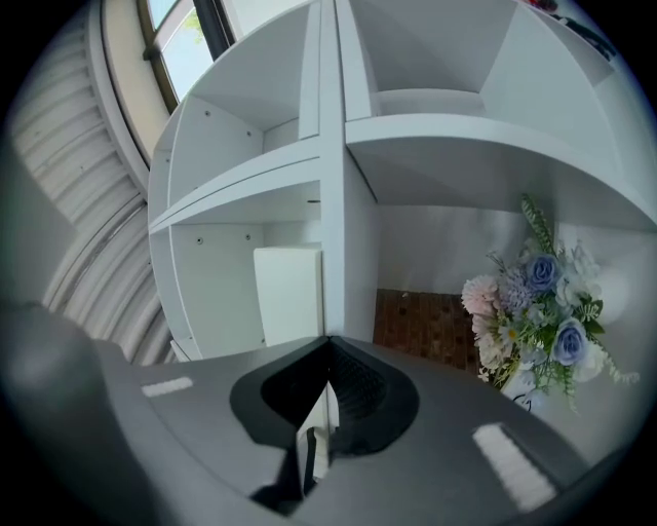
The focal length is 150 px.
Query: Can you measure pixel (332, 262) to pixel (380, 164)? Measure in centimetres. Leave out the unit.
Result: 8.0
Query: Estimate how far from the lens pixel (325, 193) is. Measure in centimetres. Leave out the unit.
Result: 8.4
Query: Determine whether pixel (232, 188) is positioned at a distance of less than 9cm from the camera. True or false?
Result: False.
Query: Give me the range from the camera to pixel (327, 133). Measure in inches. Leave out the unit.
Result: 3.0
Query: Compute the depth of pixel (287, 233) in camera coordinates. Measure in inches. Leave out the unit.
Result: 15.0
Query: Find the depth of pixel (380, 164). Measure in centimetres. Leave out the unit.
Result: 10.0
